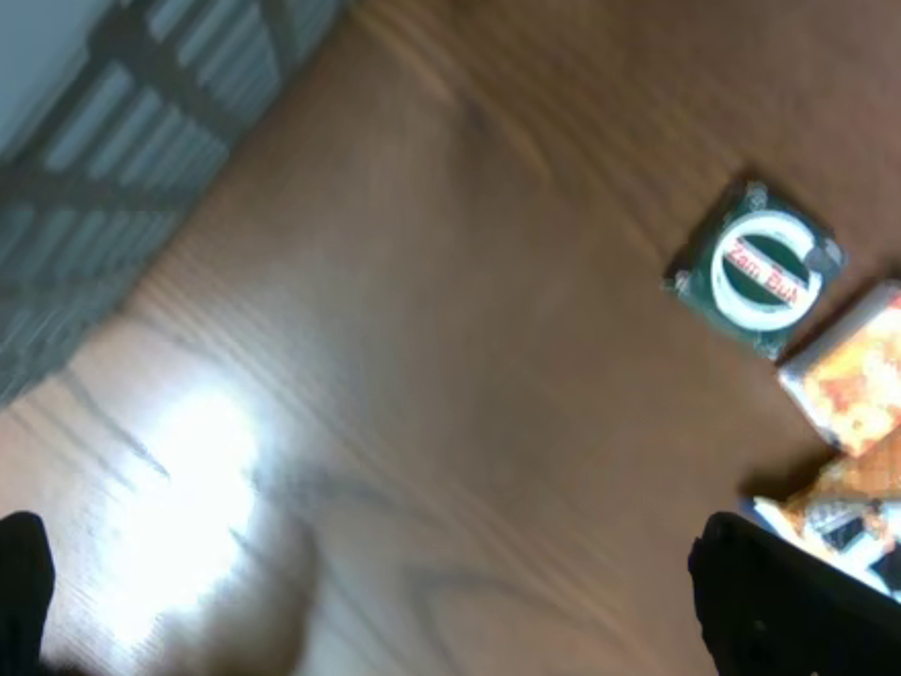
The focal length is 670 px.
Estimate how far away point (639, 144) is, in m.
0.34
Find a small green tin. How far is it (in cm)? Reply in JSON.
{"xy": [758, 265], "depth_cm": 32.5}
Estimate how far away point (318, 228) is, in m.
0.35
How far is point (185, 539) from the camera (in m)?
0.37
